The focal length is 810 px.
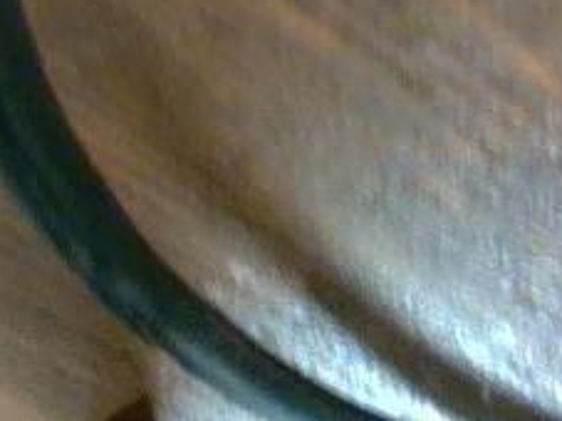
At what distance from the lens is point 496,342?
9.1 centimetres

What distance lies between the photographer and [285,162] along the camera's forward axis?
79mm

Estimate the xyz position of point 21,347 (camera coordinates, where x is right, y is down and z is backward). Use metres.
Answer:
(-0.030, 0.016, -0.089)

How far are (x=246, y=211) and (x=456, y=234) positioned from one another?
21 mm

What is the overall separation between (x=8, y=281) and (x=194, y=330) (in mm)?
21

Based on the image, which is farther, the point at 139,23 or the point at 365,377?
the point at 365,377

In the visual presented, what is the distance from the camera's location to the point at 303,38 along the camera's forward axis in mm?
73

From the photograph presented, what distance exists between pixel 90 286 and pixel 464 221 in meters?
0.04

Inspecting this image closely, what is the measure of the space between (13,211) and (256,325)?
29 mm

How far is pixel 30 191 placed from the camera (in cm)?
7.9

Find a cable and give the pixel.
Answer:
(63,221)

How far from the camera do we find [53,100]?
75 millimetres

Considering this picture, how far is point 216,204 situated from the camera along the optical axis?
0.08 meters

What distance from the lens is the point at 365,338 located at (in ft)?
0.29

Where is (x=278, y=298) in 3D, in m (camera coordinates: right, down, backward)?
(-0.001, 0.009, -0.087)

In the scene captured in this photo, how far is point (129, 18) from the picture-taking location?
2.81 inches
